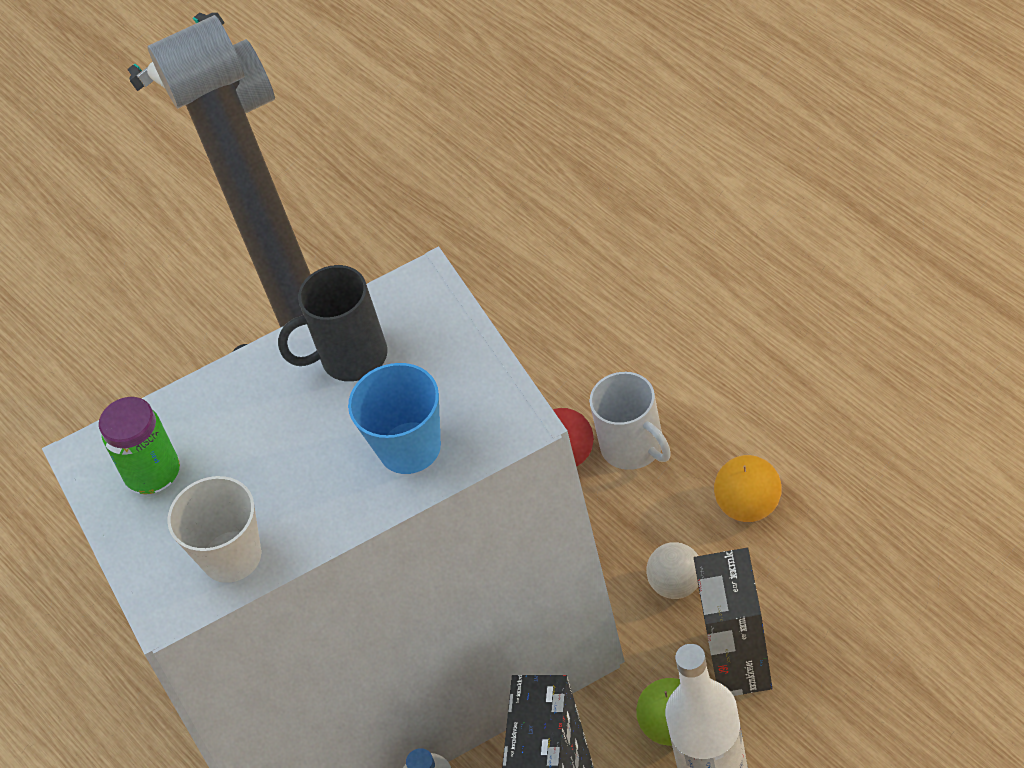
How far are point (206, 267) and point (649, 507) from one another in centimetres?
75.3

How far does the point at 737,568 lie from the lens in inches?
102.09

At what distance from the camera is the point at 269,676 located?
2.412m

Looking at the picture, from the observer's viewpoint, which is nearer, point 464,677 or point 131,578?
point 131,578

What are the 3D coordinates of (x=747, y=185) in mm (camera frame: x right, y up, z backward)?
(316, 267, -3146)

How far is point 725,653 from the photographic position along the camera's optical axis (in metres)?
2.612

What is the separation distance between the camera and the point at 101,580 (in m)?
2.932

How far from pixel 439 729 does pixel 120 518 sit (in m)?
0.475

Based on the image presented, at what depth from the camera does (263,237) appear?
9.228 ft

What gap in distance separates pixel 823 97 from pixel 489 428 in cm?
104.2

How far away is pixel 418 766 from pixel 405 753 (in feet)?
0.285

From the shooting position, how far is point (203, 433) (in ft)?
8.018

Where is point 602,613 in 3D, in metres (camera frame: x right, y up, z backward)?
(0.102, -0.258, -2.636)

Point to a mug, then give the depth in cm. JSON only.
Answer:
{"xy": [628, 421], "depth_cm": 294.0}

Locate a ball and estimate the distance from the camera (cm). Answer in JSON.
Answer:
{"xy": [672, 570], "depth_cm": 273.1}

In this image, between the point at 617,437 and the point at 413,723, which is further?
the point at 617,437

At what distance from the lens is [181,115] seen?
11.158 ft

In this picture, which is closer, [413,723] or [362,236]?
[413,723]

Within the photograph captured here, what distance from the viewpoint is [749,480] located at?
2.775m
